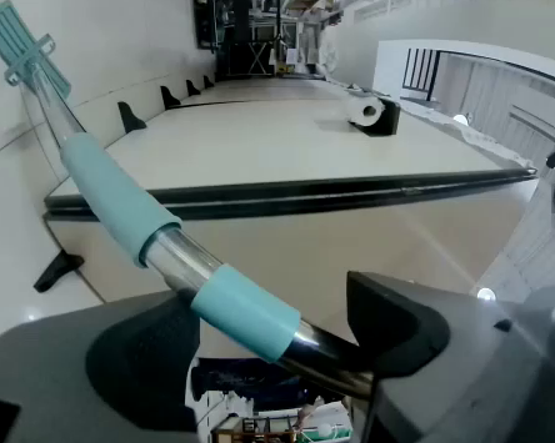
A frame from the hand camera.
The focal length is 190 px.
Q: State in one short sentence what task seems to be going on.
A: A gripper is holding a long-handled tool, perhaps to clean or tidy up.
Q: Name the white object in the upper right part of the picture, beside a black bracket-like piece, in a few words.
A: A roll, probably of paper or tape
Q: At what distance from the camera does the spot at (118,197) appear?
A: 8.8 centimetres
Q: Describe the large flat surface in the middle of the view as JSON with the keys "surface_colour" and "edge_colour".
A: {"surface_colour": "white", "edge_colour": "black"}
